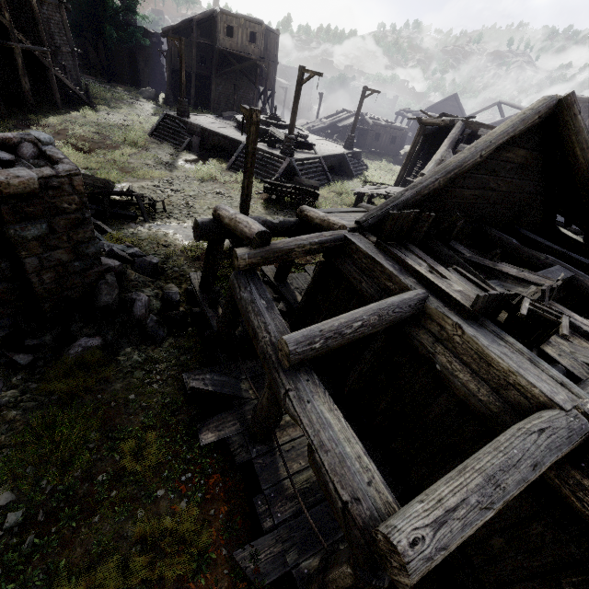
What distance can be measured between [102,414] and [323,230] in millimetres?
5937

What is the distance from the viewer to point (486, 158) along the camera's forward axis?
693cm

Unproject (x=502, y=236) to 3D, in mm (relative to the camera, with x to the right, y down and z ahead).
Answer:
(5536, -1534, 7855)

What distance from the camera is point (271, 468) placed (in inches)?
199

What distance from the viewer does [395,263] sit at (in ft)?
17.5

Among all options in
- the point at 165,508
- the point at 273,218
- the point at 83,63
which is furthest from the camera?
the point at 83,63

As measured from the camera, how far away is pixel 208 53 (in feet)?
113

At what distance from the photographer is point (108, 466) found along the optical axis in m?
4.53

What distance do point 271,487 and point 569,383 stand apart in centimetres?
441

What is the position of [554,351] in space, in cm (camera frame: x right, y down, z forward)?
(389, 85, 441)

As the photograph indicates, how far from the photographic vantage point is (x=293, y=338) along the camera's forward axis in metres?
3.91

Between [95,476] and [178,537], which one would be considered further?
[95,476]

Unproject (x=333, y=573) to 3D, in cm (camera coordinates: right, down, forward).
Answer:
(44, 311, 328)

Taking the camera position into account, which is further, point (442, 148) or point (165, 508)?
point (442, 148)

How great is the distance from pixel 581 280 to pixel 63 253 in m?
11.0

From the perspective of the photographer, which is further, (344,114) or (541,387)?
(344,114)

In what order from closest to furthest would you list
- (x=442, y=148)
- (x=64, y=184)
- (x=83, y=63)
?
1. (x=64, y=184)
2. (x=442, y=148)
3. (x=83, y=63)

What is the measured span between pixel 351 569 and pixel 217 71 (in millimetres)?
42207

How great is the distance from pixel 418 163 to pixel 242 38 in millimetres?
23895

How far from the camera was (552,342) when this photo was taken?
4.56 metres

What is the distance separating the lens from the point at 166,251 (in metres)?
10.4

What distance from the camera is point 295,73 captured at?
250 feet

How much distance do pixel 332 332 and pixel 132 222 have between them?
10670mm
